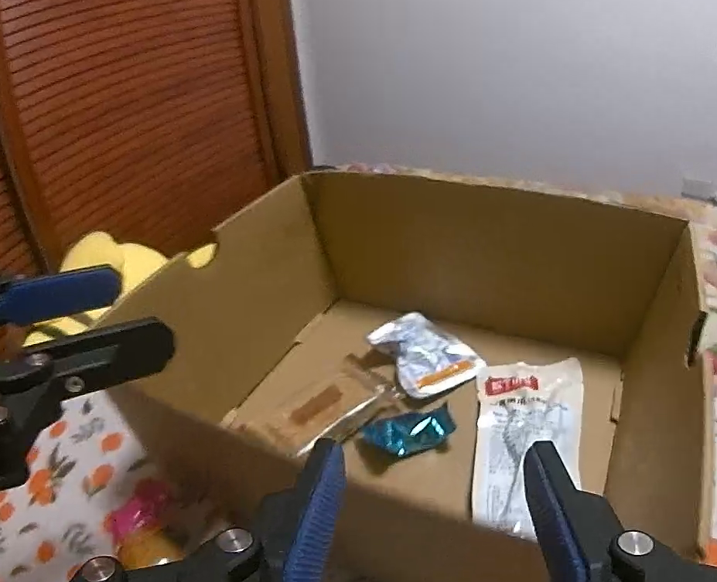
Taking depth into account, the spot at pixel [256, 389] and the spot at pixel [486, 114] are one hundred eighty-seven centimetres apart.
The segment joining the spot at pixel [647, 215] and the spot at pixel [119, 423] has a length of forty-three centimetres.
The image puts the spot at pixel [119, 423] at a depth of thirty-five centimetres.
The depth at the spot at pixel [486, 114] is one hundred ninety-two centimetres.
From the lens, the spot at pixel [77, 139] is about seventy-eight centimetres away.
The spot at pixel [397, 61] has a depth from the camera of one hundred ninety-six centimetres.
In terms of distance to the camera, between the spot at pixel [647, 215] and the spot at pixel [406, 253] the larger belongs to the spot at pixel [406, 253].
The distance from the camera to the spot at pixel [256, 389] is thirty-six centimetres.
